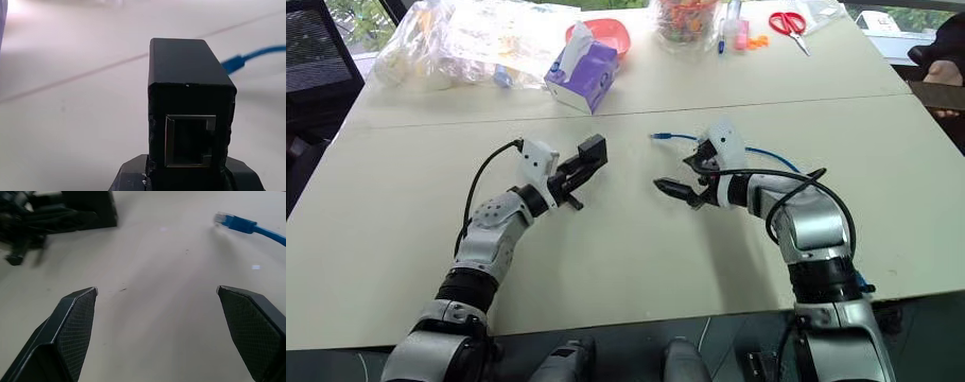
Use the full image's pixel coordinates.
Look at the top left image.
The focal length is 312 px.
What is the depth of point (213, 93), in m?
0.07
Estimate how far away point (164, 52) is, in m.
0.09
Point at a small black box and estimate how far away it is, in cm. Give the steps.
Pixel: (188, 117)
Opposite edges: (149, 151), (227, 152)
Apparent size = sqrt((227 - 149)**2 + (152 - 151)**2) = 78 px
True size ~ 1.9 cm
Distance from the camera = focal length * true size / apparent size = 312 * 1.9 / 78 = 7.6 cm
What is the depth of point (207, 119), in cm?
7.5
